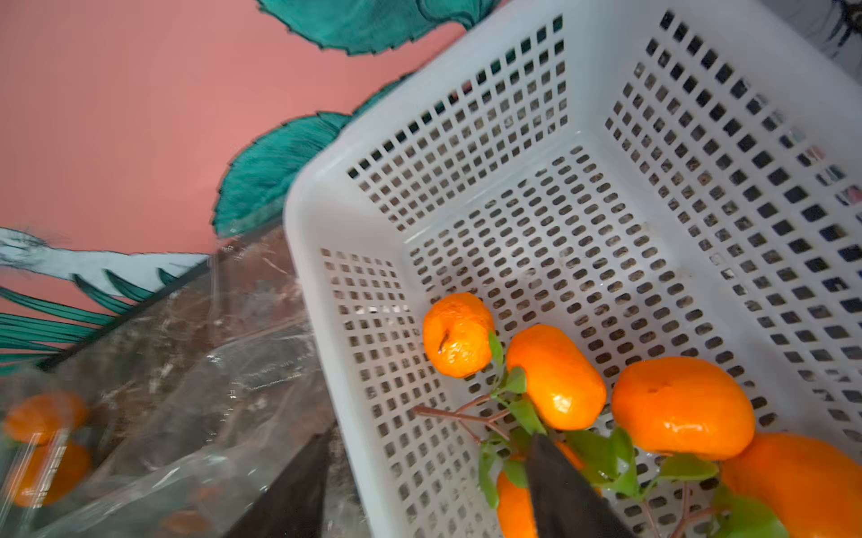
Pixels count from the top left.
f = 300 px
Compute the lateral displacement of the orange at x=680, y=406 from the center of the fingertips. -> right by 12.6 cm
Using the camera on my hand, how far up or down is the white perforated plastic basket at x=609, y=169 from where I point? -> up by 5.3 cm
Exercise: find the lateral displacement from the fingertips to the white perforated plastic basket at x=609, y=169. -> right by 13.9 cm
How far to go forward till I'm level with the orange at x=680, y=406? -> approximately 4.6 cm
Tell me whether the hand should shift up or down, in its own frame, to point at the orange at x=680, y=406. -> down
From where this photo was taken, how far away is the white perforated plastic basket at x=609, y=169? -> approximately 23.3 cm
